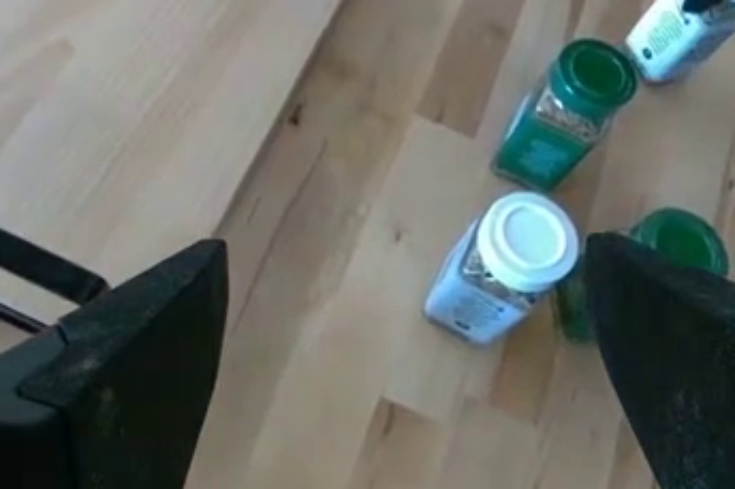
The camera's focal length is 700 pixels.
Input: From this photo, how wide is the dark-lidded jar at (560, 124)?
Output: 4.5 cm
